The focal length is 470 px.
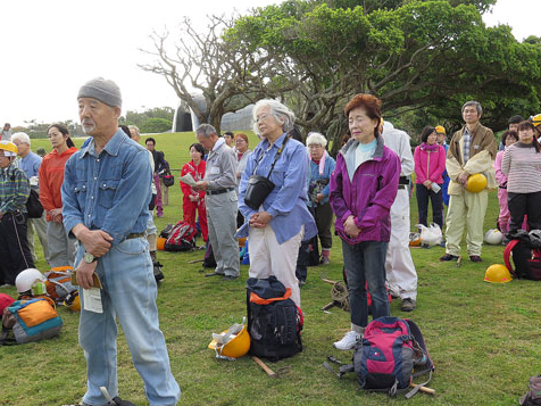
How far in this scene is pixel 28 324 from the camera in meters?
4.80

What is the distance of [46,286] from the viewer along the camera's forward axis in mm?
6050

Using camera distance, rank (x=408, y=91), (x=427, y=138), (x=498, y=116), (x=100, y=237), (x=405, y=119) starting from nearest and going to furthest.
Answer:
1. (x=100, y=237)
2. (x=427, y=138)
3. (x=408, y=91)
4. (x=498, y=116)
5. (x=405, y=119)

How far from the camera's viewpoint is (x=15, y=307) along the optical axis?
487 centimetres

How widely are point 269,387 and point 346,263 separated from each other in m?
1.21

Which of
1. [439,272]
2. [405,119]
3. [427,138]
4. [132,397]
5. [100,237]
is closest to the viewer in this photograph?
[100,237]

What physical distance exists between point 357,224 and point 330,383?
127 cm

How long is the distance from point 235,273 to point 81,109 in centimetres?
459

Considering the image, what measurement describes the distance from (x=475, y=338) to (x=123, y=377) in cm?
318

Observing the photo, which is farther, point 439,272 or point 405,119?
point 405,119

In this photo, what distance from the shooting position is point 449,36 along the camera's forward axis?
1853cm

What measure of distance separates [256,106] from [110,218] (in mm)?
2169

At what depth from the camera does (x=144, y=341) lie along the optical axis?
2894 millimetres

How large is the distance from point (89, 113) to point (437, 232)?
7726 mm

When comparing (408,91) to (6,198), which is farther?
(408,91)

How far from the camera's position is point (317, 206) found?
767 centimetres

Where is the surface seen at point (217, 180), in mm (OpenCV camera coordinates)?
(-733, -316, 6613)

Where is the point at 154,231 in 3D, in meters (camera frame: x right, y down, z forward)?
(-1.78, 0.44, 7.30)

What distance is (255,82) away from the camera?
75.7 feet

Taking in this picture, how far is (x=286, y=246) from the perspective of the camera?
14.4 ft

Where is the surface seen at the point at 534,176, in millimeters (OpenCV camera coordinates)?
(3938, -390, 6786)

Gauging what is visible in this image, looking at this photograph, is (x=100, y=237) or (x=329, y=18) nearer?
(x=100, y=237)

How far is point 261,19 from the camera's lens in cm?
1975
